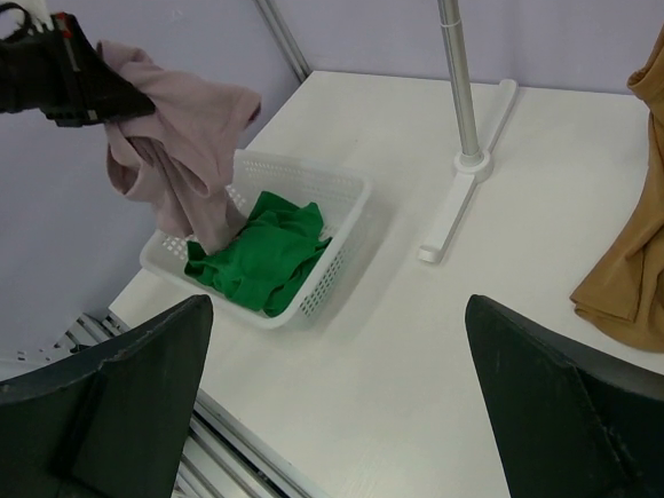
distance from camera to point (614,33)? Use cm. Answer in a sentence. Along the camera's viewing axis, point (614,33) is 60.7 cm out.
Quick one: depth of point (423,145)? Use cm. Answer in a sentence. The camera is separated from point (423,145) by 78.1 cm.
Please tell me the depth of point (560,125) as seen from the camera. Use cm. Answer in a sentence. The distance between the lens and point (560,125) is 68.4 cm.
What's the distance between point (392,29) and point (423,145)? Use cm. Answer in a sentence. In the real scene, point (392,29) and point (423,145) are separated by 24.5 cm, point to point.
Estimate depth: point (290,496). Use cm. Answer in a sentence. From the viewpoint of this photo, point (290,496) is 53.5 cm away.
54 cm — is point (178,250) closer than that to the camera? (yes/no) No
